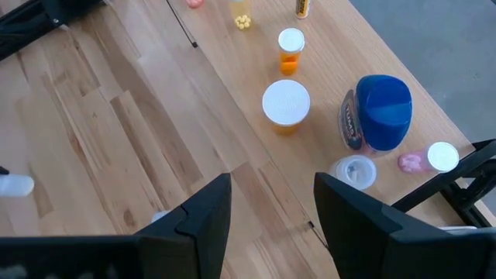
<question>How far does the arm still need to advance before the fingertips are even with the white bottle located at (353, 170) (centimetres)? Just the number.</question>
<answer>11.5</answer>
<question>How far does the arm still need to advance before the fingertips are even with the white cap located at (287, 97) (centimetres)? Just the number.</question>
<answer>14.1</answer>
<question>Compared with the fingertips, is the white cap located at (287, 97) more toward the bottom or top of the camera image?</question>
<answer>Top.</answer>
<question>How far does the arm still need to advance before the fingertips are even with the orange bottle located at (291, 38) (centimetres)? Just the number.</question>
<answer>17.6</answer>
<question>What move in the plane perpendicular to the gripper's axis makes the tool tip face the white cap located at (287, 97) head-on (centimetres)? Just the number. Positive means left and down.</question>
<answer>[-2.1, -1.0]</answer>
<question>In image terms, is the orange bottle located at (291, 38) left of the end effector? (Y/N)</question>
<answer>N.</answer>
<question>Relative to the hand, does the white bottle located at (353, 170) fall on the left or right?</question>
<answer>right</answer>
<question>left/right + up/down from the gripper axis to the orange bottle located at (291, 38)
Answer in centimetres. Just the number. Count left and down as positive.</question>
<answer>[-2.8, -6.3]</answer>
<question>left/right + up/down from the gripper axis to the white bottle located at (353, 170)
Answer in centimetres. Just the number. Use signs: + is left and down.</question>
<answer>[-8.4, 5.4]</answer>
